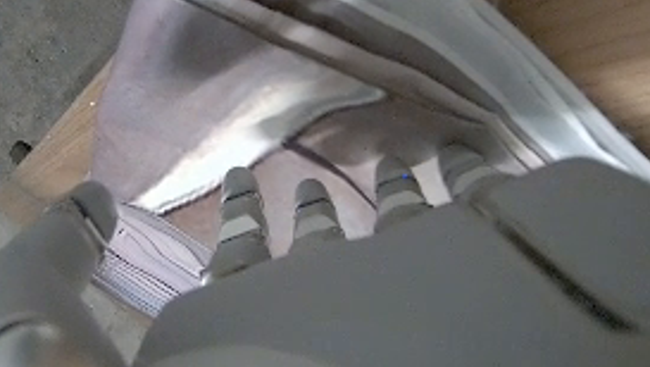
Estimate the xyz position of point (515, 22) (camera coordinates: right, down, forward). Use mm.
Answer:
(46, -38, 140)

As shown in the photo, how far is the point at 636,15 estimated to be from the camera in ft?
0.480

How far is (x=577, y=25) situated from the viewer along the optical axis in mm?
153

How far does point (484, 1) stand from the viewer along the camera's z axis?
0.442 ft

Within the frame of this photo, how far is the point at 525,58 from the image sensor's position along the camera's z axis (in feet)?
0.460

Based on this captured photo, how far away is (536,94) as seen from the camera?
0.472 feet

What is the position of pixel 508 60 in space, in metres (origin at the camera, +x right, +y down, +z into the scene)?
(0.044, -0.028, 0.139)

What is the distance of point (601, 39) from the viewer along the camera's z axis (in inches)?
6.10

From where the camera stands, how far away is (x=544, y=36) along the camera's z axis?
0.144 m

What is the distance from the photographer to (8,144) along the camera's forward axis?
808mm

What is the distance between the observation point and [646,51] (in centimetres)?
15.3
